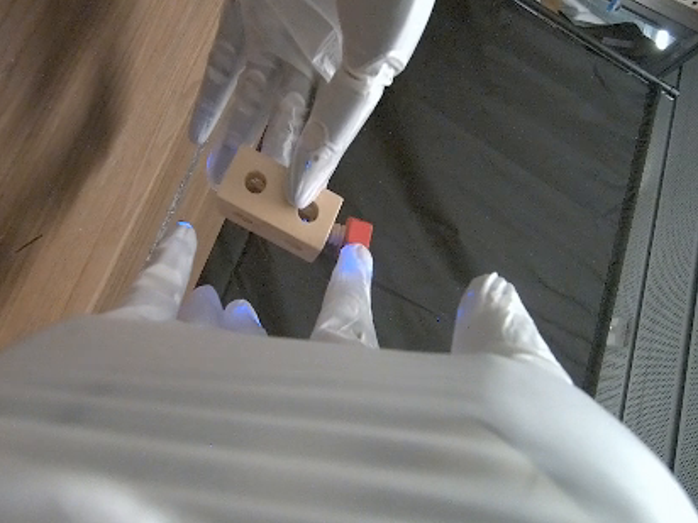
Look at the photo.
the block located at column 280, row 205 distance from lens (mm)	194
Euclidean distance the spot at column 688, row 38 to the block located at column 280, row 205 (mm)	2558
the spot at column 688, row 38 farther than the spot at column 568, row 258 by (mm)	1111
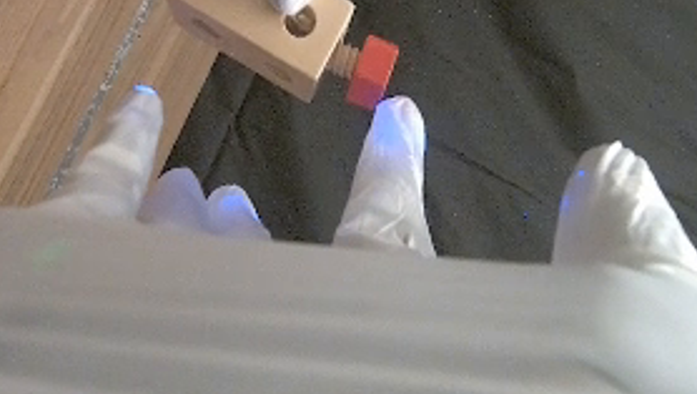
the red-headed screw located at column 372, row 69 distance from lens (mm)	200
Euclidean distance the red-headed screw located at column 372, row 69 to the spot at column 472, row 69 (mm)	595
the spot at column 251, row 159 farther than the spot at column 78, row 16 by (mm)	354
